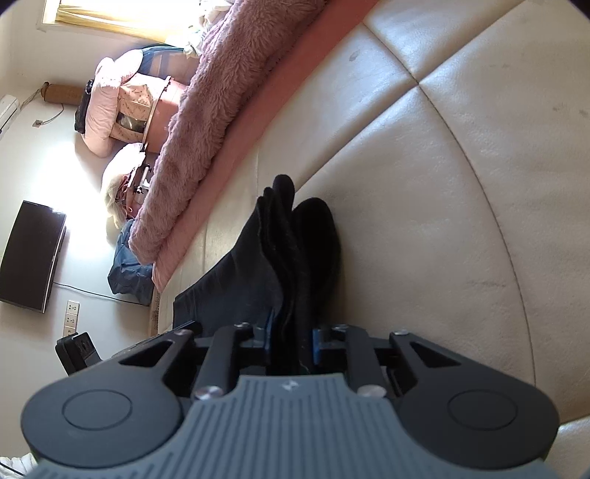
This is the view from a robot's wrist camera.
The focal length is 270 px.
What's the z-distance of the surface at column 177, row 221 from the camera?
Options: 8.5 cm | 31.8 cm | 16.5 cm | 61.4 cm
61.4 cm
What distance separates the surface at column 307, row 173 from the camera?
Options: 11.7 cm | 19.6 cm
19.6 cm
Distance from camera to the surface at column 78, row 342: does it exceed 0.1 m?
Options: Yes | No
Yes
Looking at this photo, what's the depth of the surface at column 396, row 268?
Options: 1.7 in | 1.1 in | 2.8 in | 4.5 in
4.5 in
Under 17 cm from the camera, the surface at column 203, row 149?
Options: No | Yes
No
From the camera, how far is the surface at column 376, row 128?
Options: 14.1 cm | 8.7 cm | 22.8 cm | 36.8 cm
14.1 cm
